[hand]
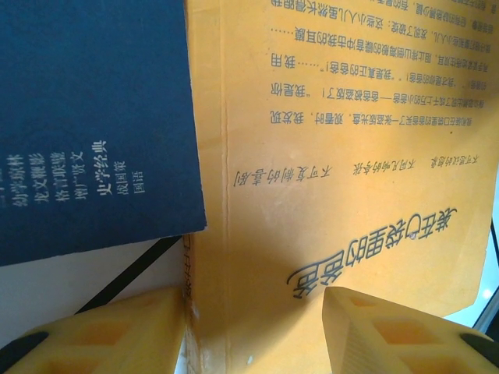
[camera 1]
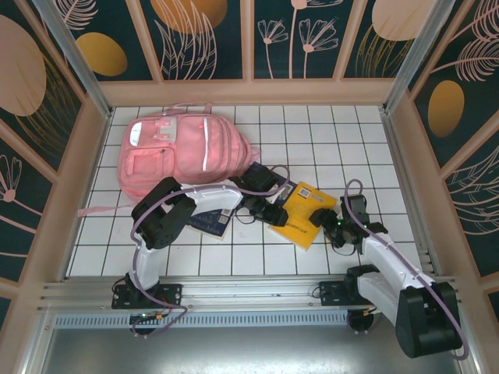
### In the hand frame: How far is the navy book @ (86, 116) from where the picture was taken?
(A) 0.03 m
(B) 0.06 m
B

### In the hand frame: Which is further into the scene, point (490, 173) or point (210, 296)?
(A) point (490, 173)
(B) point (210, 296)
A

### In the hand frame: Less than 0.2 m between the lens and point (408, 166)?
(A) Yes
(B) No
A

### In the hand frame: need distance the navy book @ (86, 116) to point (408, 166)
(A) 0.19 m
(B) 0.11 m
B

